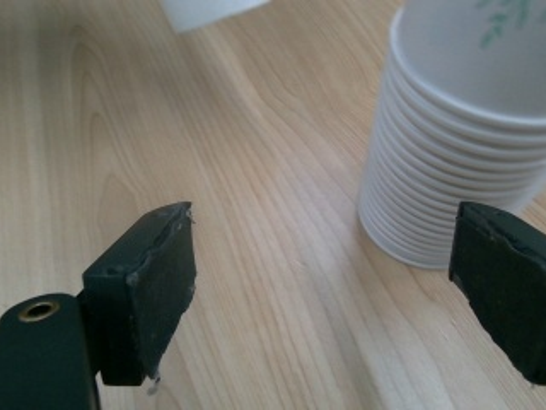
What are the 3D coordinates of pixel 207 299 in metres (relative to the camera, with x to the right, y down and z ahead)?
(-0.032, 0.046, 0.183)

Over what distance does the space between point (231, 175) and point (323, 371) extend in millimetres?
119

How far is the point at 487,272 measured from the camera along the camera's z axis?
8.1cm

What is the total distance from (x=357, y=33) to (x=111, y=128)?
0.20 metres

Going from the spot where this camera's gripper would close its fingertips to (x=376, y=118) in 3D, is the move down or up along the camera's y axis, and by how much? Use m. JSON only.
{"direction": "up", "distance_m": 0.041}

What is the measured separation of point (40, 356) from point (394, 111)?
0.12m

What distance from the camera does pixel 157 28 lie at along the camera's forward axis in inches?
12.16

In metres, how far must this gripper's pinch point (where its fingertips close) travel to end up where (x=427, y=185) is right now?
0.05

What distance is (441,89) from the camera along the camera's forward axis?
103 mm

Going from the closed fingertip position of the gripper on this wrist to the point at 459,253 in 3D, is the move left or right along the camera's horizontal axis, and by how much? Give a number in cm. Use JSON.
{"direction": "right", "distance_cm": 3.3}

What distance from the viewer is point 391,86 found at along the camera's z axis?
0.12 meters

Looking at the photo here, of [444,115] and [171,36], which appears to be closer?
[444,115]

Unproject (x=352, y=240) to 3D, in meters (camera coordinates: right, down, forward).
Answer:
(0.042, 0.018, 0.193)

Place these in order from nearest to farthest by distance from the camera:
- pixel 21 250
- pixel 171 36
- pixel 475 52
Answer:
pixel 475 52, pixel 21 250, pixel 171 36

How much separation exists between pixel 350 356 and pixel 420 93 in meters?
0.12

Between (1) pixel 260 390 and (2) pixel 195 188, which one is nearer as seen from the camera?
(1) pixel 260 390

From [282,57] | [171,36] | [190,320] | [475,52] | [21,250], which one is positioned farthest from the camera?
[171,36]

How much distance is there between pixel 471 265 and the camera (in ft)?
0.29

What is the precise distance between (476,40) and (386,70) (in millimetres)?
41

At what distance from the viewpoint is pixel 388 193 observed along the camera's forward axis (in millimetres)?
153

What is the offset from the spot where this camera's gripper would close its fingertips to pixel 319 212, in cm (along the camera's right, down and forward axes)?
(1.1, -0.2, 9.1)

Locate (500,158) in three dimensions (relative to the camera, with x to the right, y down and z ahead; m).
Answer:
(0.068, -0.014, 0.107)

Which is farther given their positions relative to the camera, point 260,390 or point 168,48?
point 168,48

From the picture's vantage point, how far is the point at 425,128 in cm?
11.3

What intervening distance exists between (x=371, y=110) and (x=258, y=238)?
0.12 m

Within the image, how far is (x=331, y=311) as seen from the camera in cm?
17.4

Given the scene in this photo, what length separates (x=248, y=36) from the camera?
293mm
